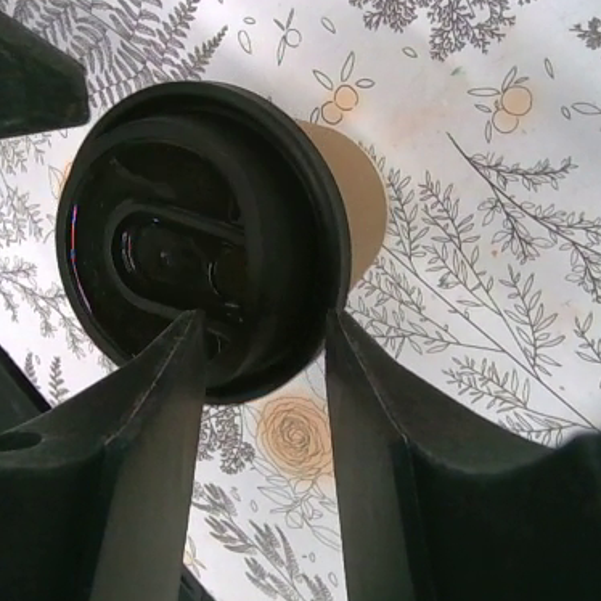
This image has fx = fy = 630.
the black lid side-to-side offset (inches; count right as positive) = -0.6
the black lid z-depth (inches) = 6.2
